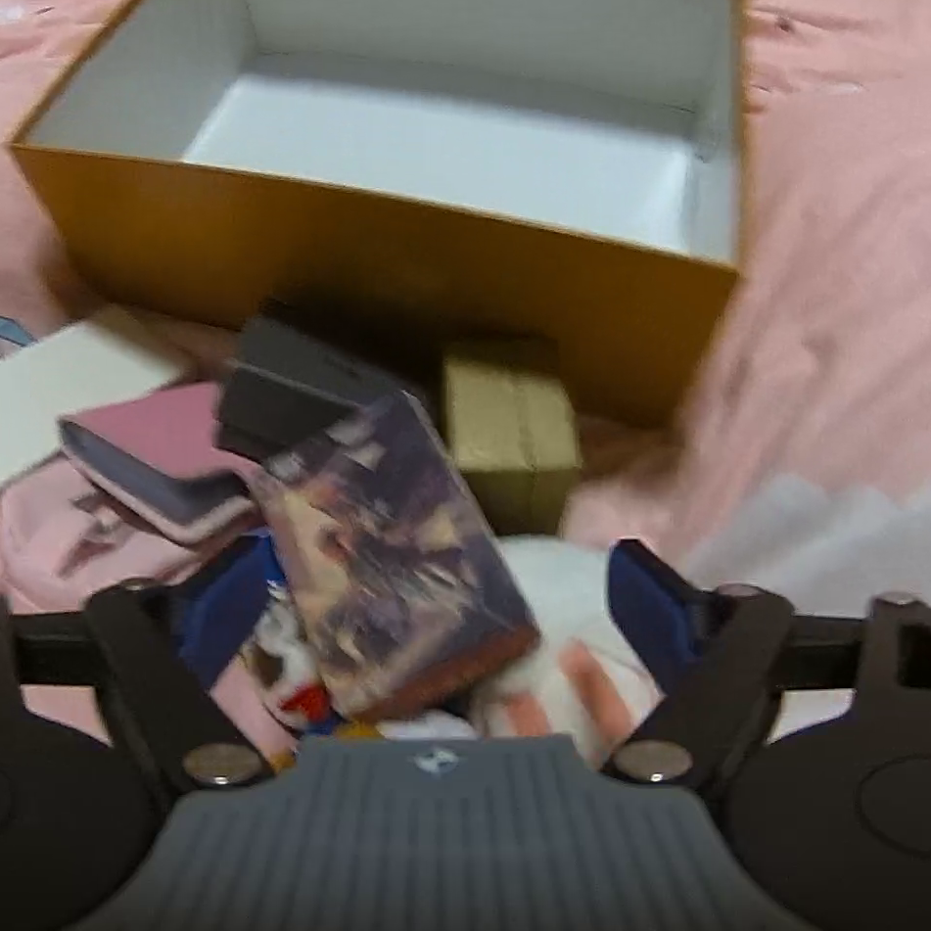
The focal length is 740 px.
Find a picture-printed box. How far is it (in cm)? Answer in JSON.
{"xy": [395, 550], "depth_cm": 21.1}
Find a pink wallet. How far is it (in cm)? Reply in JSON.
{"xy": [169, 472], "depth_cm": 24.3}
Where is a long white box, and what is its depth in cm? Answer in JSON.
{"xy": [13, 428], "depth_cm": 27.0}
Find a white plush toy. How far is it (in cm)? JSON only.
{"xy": [551, 658], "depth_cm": 20.1}
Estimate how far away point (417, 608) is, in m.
0.20
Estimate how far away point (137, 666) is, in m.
0.07
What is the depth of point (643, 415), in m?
0.30
